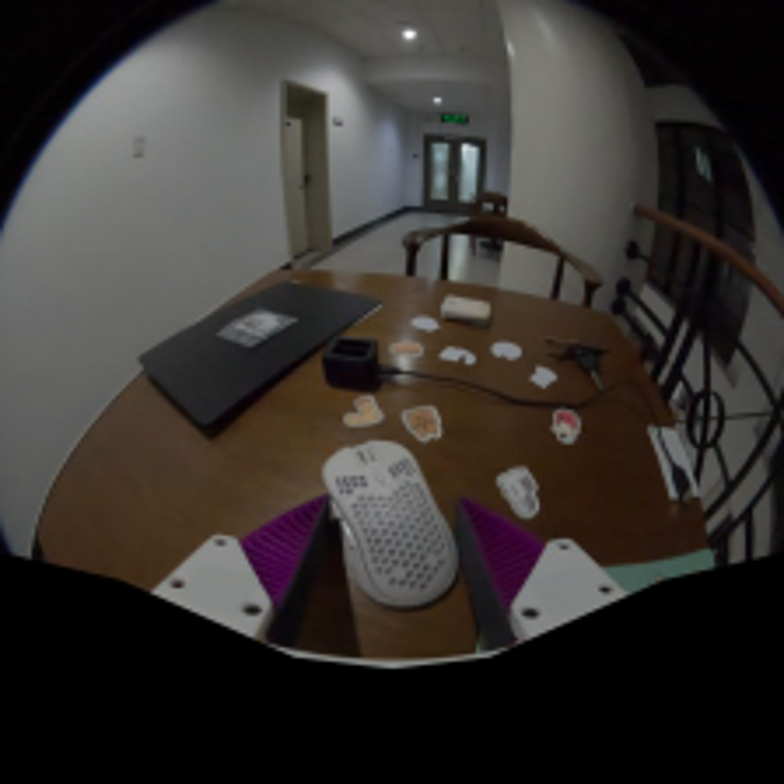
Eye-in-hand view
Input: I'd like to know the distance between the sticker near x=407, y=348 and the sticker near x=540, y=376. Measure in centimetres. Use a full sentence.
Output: From the sticker near x=407, y=348 to the sticker near x=540, y=376 it is 16.1 cm.
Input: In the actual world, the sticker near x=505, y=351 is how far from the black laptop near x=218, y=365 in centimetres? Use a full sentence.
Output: The sticker near x=505, y=351 and the black laptop near x=218, y=365 sit about 34.6 cm from each other.
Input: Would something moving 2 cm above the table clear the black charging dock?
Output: no
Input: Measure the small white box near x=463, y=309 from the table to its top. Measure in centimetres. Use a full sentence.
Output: In this pose, the height of the small white box near x=463, y=309 is 1.9 cm.
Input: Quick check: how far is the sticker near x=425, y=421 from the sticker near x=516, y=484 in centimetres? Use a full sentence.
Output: The segment joining the sticker near x=425, y=421 and the sticker near x=516, y=484 has a length of 9.7 cm.
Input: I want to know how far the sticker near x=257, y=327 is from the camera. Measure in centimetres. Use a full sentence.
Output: The distance between the lens and the sticker near x=257, y=327 is 38.3 cm.
